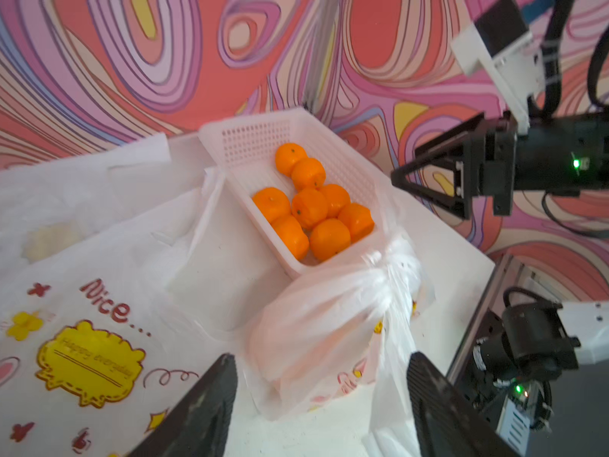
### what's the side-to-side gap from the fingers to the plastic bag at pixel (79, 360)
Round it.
Left: 0.28 meters

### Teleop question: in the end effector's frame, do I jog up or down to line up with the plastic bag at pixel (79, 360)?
Down

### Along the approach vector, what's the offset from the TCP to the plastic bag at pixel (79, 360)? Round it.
Around 0.14 meters

